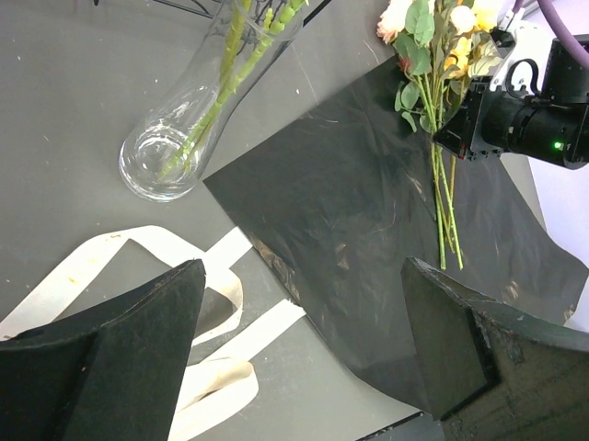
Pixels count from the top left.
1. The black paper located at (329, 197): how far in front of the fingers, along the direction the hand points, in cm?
I'd say 21.5 cm.
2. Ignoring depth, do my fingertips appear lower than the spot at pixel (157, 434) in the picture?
No.
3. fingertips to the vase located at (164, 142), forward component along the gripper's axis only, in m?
0.181 m along the approach axis.
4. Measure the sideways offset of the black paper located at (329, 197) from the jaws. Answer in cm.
3.3 cm right to line up with the black paper located at (329, 197).
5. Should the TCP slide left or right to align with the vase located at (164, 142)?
Going by the photo, left.
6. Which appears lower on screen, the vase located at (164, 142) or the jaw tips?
In the photo, the jaw tips appear lower than the vase located at (164, 142).
